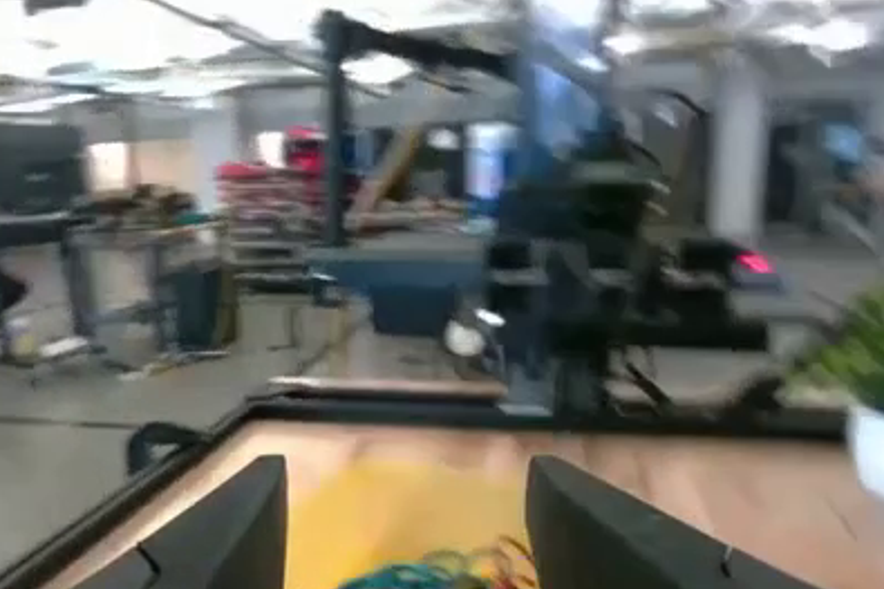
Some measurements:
Query: From fingertips to the translucent yellow bin at (395,511), what's the distance in cm?
Result: 37.5 centimetres
